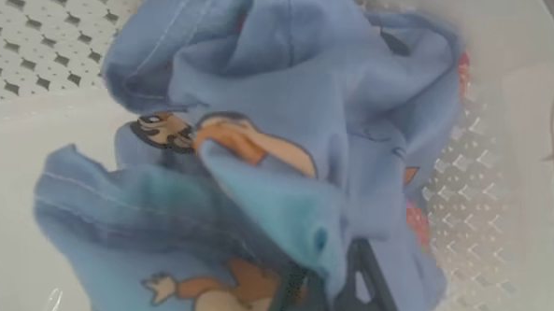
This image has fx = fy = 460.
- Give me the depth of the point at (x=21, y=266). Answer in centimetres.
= 22.8
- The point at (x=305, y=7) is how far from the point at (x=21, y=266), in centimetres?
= 18.8
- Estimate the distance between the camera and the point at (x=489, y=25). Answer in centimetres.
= 13.0
